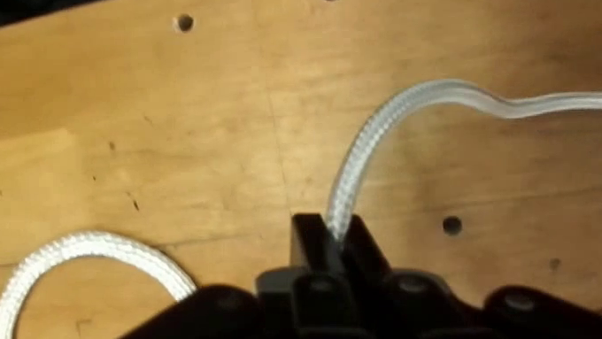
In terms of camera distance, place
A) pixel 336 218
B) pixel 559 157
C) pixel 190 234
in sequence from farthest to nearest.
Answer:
pixel 190 234
pixel 559 157
pixel 336 218

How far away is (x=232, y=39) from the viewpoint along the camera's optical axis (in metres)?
0.355

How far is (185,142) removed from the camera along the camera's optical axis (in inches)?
14.38

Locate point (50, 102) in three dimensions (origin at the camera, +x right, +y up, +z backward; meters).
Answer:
(-0.152, 0.041, -0.379)

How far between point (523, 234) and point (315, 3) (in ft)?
0.513

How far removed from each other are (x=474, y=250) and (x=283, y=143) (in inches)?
4.38

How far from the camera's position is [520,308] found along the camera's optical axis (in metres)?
0.125

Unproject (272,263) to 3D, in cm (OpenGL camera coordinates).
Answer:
(-1.6, -5.2, -36.2)

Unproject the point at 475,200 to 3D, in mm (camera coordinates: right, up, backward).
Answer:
(86, -16, -340)

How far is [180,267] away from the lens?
0.371 metres

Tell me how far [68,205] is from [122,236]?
1.64 inches

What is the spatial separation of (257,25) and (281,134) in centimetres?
6.1

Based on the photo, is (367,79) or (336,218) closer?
(336,218)

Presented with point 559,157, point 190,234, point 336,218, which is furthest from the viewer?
point 190,234

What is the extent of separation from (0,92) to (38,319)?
145 mm

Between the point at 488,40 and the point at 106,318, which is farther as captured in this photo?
the point at 106,318

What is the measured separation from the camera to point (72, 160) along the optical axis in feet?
1.246

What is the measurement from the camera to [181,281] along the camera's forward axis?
0.366 metres

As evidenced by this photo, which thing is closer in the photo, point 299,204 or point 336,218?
point 336,218

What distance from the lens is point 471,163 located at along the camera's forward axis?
339 mm

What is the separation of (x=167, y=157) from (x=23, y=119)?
0.325 feet

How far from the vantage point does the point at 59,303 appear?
390mm

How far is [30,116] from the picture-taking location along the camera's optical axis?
382 mm
